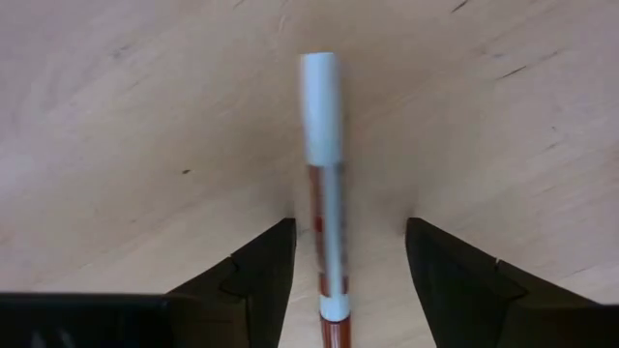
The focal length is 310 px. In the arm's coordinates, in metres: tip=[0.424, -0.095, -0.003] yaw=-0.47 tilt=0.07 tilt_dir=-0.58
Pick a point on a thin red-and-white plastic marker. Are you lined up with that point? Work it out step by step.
Thin red-and-white plastic marker: pixel (324, 184)
Spot straight below the gripper: (341, 231)
Offset right in the image ≈ -0.007 m
Offset up in the image ≈ 0.020 m
Image right, in the arm's axes = (cos(yaw), sin(yaw)) = (cos(-0.47), sin(-0.47)) = (0.892, -0.453)
Image up, in the arm's axes = (-sin(yaw), cos(yaw)) = (0.453, 0.892)
Move = offset right × image right + offset up × image up = -0.007 × (0.892, -0.453) + 0.020 × (0.453, 0.892) = (0.003, 0.021) m
New position = tip + move = (0.424, -0.095) + (0.003, 0.021) = (0.427, -0.074) m
Distance to move = √(0.003² + 0.021²) = 0.021 m
Lined up (within 0.02 m)? 0.021 ≥ 0.02, so no
